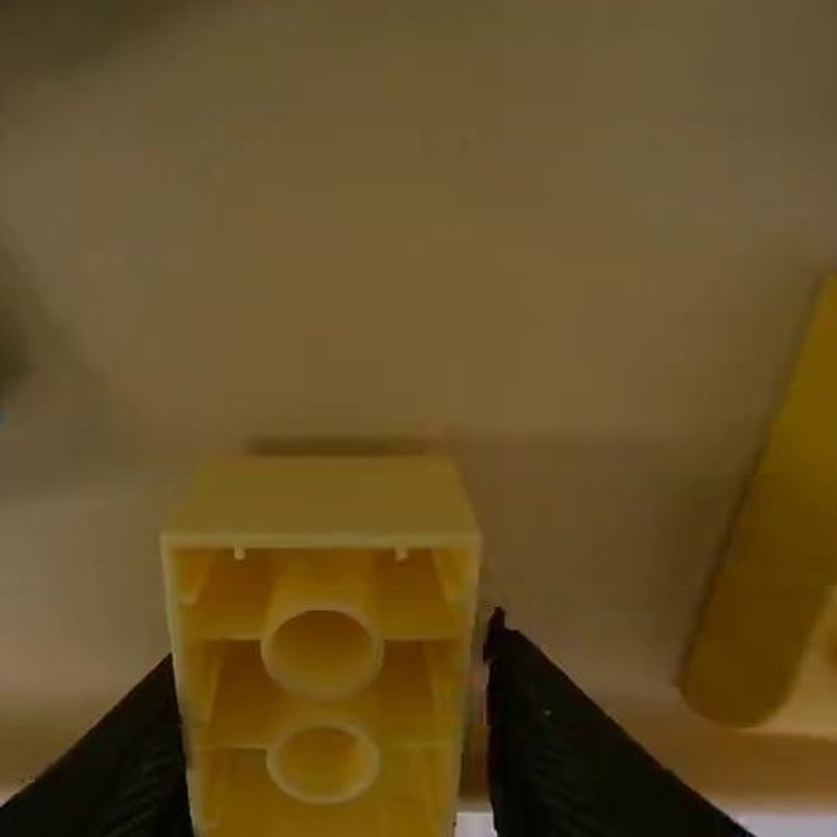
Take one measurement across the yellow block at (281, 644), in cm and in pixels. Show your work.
Physical size: about 3.2 cm
Edge pixels: (171, 644), (469, 644)
Size in pixels = 469 - 171 = 298 px
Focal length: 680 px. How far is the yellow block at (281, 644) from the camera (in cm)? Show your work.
Distance from the camera = focal length * physical size / size in pixels = 680 * 3.2 / 298 = 7.3 cm
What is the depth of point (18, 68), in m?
0.073
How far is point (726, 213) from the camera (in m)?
0.079
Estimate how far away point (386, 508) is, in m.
0.074
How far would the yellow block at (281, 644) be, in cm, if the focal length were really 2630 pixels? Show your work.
Distance from the camera = focal length * physical size / size in pixels = 2630 * 3.2 / 298 = 28.2 cm
